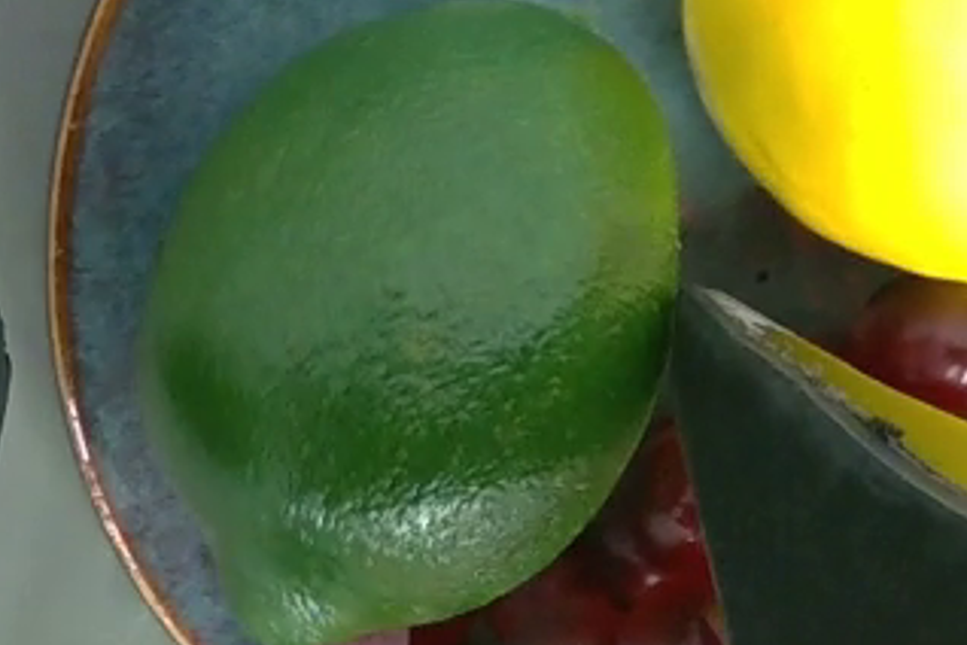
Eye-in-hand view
**Question:** Sliding the red round fruit at [928, 336] straight sideways in the image until it meets the green avocado, which direction would it travel: right or left?
**Answer:** left

**Question:** Hit the red round fruit at [928, 336] from its left side, as seen in the image: would it move toward the picture's middle?
**Answer:** no

